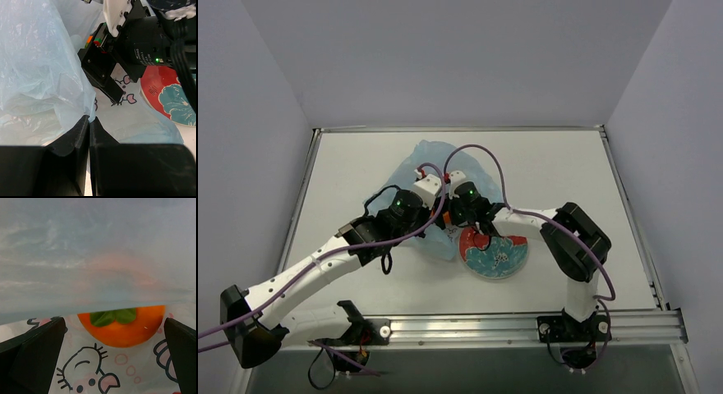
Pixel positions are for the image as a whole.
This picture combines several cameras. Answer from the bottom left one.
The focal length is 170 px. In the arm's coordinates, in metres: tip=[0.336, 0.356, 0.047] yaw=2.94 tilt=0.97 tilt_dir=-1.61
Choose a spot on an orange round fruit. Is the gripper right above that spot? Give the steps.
Orange round fruit: pixel (121, 326)
Where the gripper would land: (111, 319)
Offset right in the image ≈ 0.012 m
Offset up in the image ≈ -0.005 m
Image right, in the arm's axes = (cos(yaw), sin(yaw)) = (cos(2.94), sin(2.94)) = (-0.980, 0.200)
Image up, in the arm's axes = (-sin(yaw), cos(yaw)) = (-0.200, -0.980)
Move = offset right × image right + offset up × image up = 0.012 × (-0.980, 0.200) + (-0.005) × (-0.200, -0.980) = (-0.011, 0.007) m
Target = tip + move = (0.336, 0.356) + (-0.011, 0.007) = (0.325, 0.363) m
Distance to move = √((-0.011)² + 0.007²) = 0.013 m
Lined up (within 0.02 m)? 0.013 < 0.02, so yes
